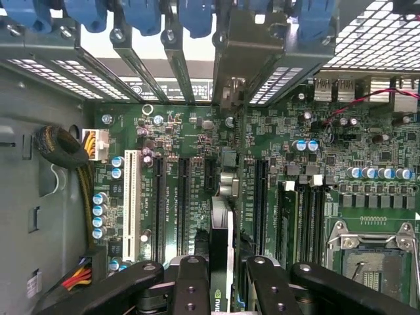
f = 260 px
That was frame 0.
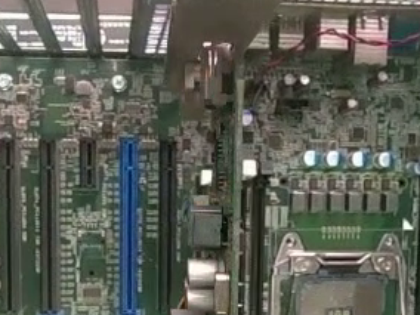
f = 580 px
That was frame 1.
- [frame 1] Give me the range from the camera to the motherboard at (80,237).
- The motherboard at (80,237) sits about 299 millimeters away.
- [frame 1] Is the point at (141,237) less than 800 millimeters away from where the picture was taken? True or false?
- True.
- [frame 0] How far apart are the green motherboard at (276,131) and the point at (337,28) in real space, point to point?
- Approximately 113 millimeters.
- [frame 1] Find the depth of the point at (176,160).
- The depth is 305 millimeters.
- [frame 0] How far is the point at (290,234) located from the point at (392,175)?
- approx 98 millimeters
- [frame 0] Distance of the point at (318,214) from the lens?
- About 208 millimeters.
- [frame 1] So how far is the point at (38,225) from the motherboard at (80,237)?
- roughly 22 millimeters
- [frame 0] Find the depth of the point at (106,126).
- Around 209 millimeters.
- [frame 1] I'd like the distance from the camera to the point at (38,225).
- 296 millimeters.
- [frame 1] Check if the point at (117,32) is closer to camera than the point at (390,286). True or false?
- True.
